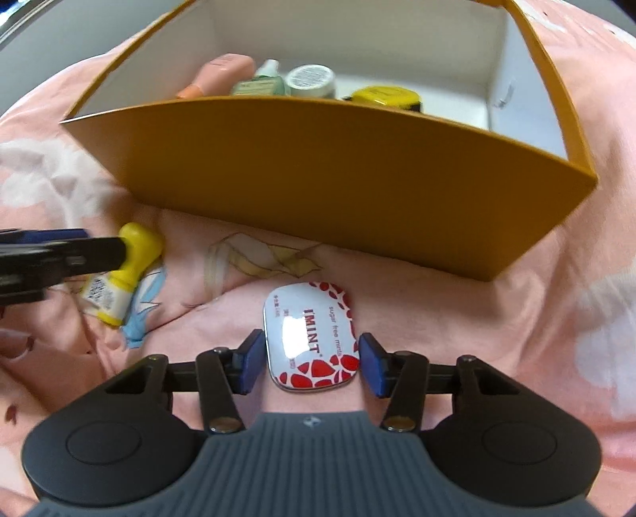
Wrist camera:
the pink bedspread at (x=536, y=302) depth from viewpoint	13 centimetres
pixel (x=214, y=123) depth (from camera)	12 centimetres
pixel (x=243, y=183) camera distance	16 centimetres
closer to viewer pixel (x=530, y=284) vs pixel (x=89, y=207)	Pixel (x=530, y=284)
